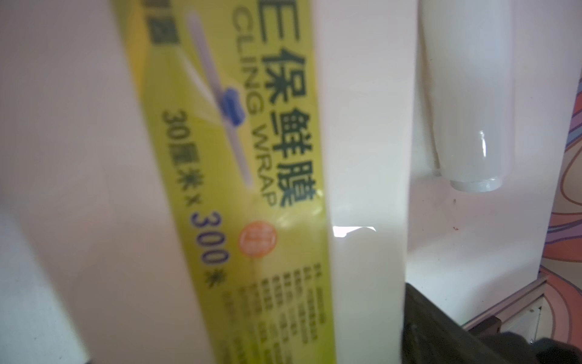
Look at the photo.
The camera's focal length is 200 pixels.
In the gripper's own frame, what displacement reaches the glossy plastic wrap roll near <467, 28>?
Right 5.1 in; up 4.5 in; forward 4.7 in
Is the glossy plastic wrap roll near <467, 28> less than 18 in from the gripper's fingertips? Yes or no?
Yes
